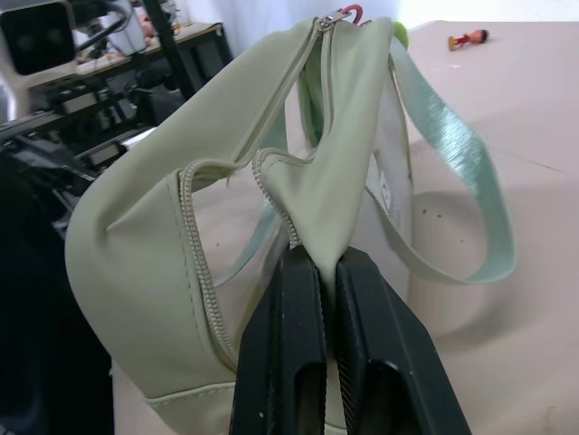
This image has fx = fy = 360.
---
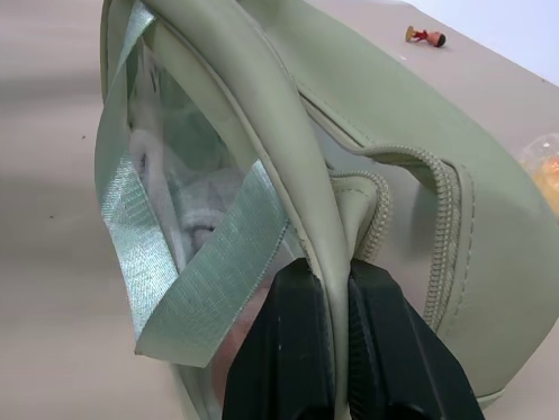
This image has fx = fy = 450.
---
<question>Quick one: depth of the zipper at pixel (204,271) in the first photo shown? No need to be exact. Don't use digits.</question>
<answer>Ten centimetres</answer>
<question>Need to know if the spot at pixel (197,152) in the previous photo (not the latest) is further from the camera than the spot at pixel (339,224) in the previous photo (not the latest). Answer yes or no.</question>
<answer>Yes</answer>
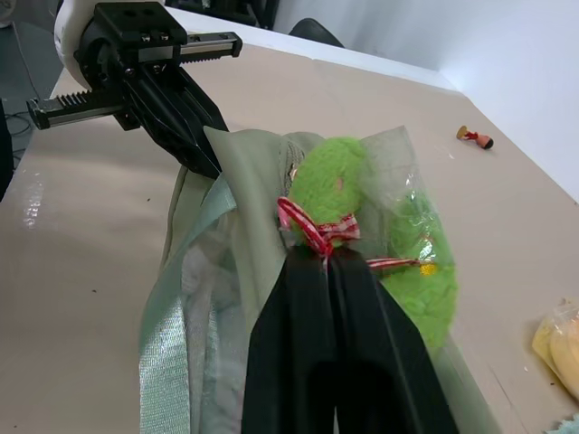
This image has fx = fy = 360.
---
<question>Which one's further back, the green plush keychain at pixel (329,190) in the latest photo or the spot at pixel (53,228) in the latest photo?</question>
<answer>The spot at pixel (53,228) in the latest photo</answer>
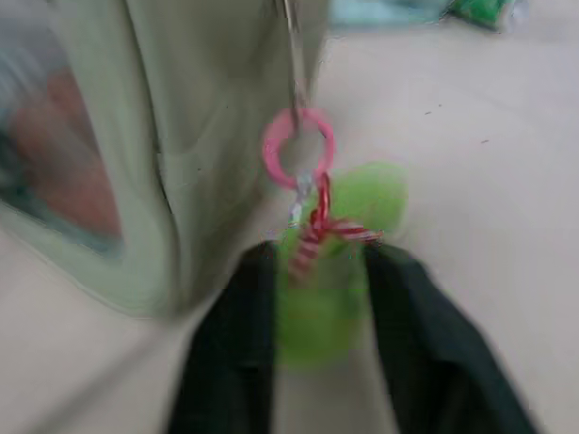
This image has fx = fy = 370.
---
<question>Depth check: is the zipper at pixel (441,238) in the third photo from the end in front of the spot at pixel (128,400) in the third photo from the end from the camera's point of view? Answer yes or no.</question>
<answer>Yes</answer>
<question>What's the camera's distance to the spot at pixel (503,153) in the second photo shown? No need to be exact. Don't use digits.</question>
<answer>Eleven centimetres</answer>
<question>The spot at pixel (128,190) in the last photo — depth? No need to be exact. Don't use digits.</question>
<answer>Nine centimetres</answer>
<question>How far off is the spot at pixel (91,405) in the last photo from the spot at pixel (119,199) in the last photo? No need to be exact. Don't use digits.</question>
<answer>Seven centimetres</answer>
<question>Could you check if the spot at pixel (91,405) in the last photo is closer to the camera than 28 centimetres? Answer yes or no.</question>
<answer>Yes</answer>
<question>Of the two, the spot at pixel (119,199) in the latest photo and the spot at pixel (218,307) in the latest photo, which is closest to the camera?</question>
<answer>The spot at pixel (218,307) in the latest photo</answer>
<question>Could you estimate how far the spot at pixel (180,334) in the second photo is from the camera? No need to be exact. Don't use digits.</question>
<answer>Thirteen centimetres</answer>
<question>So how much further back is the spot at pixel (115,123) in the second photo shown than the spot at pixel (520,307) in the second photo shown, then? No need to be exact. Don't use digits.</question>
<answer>Nine centimetres</answer>
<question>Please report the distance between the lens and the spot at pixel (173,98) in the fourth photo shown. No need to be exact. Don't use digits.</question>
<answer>Eight centimetres</answer>
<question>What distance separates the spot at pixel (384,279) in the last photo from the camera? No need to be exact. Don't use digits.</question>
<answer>Eight centimetres</answer>
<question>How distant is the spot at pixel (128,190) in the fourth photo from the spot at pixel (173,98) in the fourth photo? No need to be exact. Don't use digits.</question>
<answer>Three centimetres</answer>
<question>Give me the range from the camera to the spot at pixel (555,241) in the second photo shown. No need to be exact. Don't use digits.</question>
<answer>Eleven centimetres</answer>
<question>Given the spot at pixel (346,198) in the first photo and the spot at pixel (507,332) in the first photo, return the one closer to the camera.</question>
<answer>The spot at pixel (346,198) in the first photo</answer>
